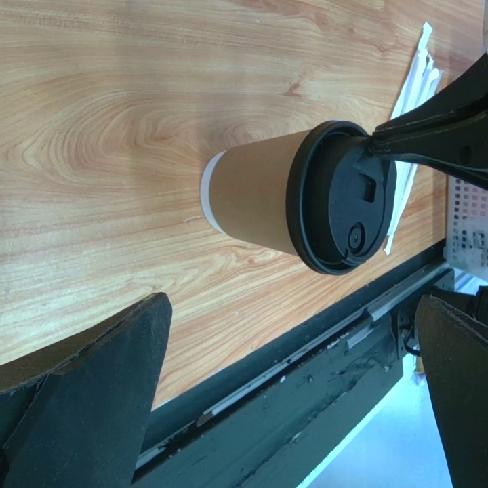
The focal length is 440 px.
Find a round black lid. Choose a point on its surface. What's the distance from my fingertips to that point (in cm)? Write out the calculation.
Where the fingertips would meet: at (292, 304), depth ≈ 14.9 cm
Round black lid: at (341, 178), depth ≈ 23.0 cm
Forward = object depth - fingertip depth = 23.0 - 14.9 = 8.1 cm
Right of the fingertips ≈ 2.5 cm
Down from the fingertips ≈ -5.5 cm
Straight-line distance = √(forward² + right² + down²) = √(8.1² + 2.5² + (-5.5)²) = 10.1 cm
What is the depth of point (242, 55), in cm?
31.6
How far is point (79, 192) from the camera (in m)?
0.23
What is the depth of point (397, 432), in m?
0.60
